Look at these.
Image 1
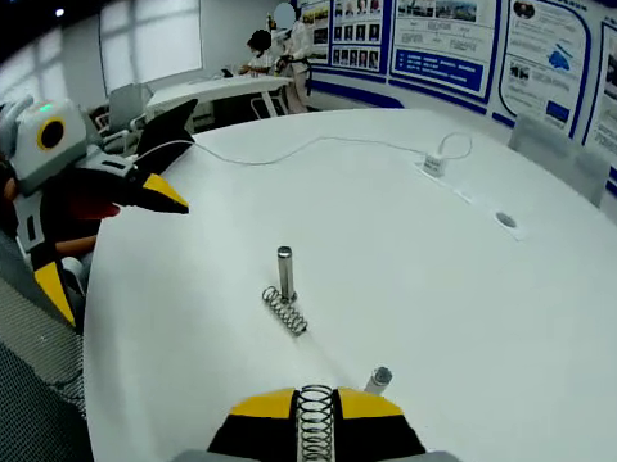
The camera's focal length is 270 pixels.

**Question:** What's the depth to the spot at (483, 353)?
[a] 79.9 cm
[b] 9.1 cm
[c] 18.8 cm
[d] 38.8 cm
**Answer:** [c]

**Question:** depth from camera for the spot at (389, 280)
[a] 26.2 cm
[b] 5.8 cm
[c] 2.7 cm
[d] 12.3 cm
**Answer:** [a]

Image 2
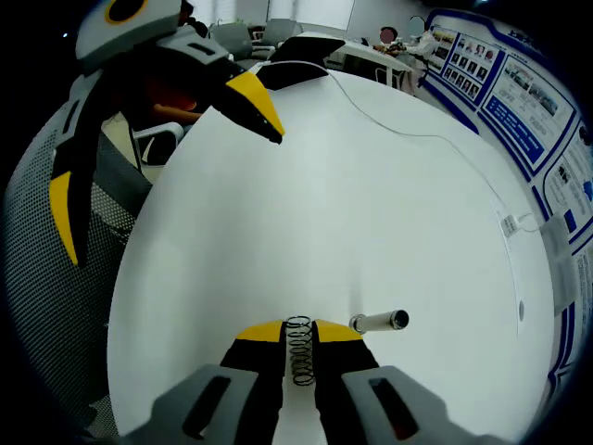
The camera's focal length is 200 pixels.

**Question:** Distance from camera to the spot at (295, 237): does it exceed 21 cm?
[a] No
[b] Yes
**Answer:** [a]

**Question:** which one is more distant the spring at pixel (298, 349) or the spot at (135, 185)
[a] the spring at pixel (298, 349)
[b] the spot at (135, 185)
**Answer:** [b]

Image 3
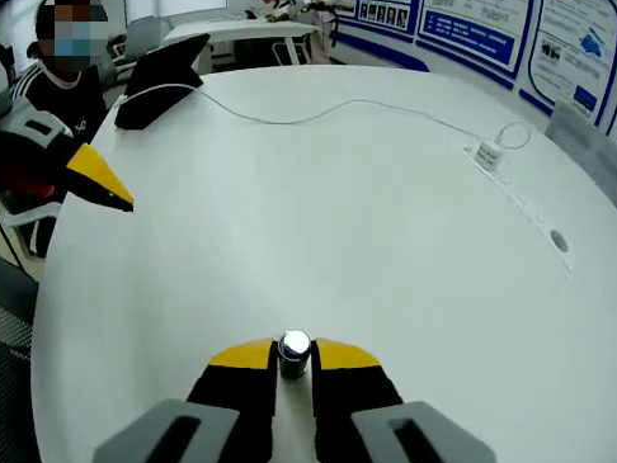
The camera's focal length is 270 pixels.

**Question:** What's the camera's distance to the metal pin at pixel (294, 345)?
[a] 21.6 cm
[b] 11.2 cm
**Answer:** [b]

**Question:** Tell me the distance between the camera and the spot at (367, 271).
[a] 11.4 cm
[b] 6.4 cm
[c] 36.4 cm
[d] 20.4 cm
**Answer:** [d]

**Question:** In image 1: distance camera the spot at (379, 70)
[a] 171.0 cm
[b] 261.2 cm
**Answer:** [b]

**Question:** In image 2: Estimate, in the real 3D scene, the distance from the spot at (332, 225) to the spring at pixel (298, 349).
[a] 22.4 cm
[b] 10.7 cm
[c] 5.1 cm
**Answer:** [b]

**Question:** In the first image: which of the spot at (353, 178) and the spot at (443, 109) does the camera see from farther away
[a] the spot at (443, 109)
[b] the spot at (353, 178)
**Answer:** [a]

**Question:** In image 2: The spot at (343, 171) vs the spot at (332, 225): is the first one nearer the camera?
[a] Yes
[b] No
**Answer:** [b]

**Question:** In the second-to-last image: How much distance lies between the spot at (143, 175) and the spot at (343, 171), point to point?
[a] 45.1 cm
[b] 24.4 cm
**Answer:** [b]

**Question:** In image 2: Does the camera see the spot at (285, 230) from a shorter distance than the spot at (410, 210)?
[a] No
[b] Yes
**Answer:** [b]

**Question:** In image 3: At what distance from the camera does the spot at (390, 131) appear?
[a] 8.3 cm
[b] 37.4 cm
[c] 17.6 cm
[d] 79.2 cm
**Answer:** [b]

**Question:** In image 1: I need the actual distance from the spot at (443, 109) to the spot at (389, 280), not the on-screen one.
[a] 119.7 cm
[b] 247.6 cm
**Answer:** [b]

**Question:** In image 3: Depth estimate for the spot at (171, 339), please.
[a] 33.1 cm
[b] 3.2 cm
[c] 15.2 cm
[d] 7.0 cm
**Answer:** [c]

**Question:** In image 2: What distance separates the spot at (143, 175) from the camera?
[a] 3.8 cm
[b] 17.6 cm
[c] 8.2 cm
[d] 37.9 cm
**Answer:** [b]

